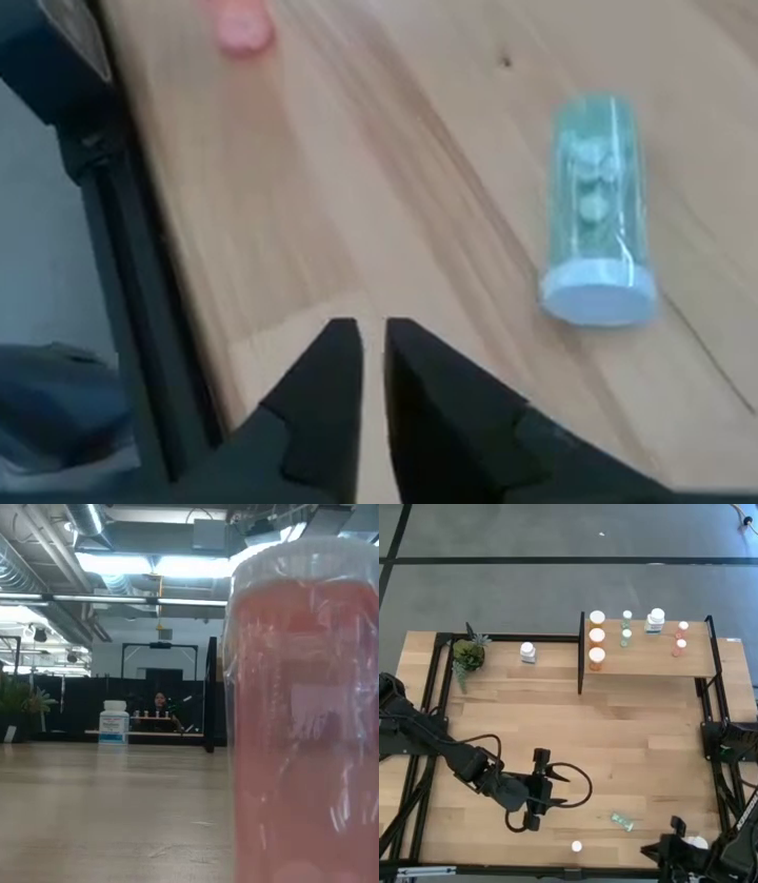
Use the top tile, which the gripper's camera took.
Across, is the green bottle located at x=599, y=210 bigger than 1 cm?
Answer:
yes
What's the range from the camera to the green bottle located at x=599, y=210? Round it.
Answer:
17 cm
